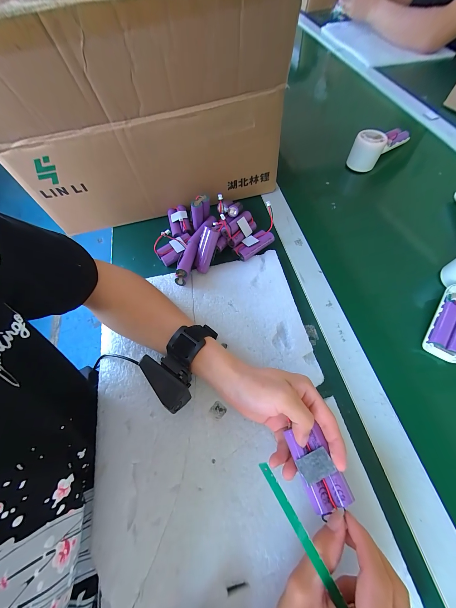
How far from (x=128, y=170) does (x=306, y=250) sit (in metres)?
0.31

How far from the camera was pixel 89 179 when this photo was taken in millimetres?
343

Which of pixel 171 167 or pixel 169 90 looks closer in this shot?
pixel 169 90

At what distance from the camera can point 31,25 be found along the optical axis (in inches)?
7.74

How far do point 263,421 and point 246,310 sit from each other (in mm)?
143

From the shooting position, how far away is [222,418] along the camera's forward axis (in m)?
0.27

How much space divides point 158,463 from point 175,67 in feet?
1.42

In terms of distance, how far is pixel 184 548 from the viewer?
0.21 meters

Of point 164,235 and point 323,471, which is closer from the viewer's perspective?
point 323,471

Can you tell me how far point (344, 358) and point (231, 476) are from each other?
7.63 inches

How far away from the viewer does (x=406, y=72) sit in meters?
0.73

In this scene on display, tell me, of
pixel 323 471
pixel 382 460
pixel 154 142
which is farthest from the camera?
pixel 154 142

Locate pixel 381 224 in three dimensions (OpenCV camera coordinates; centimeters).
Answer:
(40.1, -20.8, 58.9)

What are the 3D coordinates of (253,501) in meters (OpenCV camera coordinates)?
(0.026, 0.199, 0.226)

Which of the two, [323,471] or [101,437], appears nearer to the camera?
[323,471]

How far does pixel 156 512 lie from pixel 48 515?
9.4 cm

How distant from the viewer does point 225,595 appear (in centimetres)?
19.9

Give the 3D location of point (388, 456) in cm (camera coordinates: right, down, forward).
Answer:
(17.4, 16.6, 24.4)

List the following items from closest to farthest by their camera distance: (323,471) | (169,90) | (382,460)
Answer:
(323,471) → (382,460) → (169,90)

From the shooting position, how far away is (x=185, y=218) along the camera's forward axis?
0.41m

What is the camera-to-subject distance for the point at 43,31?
203 mm

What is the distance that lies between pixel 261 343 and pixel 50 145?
0.38 meters

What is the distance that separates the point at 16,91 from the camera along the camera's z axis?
236 mm
